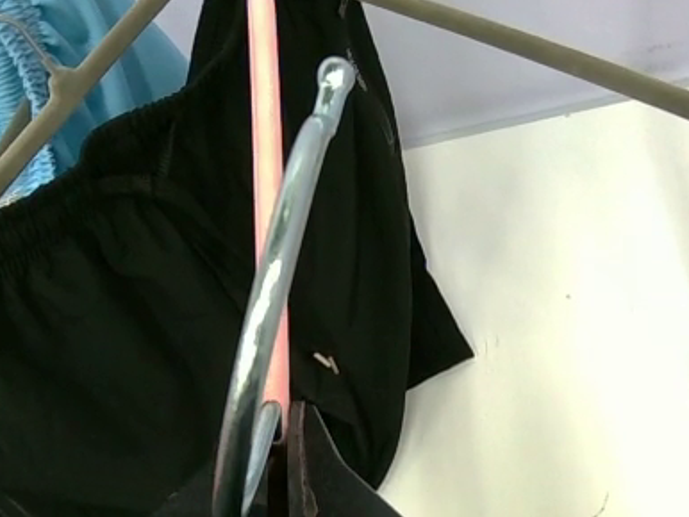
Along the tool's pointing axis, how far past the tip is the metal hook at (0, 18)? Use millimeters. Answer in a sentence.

To be level with the metal hook at (0, 18), the gripper must still advance 276 mm.

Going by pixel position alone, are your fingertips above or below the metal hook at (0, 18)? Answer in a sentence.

The fingertips appear below the metal hook at (0, 18) in the 2D image.

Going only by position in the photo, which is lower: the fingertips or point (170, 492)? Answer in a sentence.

In the photo, point (170, 492) appears lower than the fingertips.

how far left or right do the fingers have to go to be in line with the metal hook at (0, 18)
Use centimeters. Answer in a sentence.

The sideways correction needed to align the end effector with the metal hook at (0, 18) is 14.7 cm to the left.

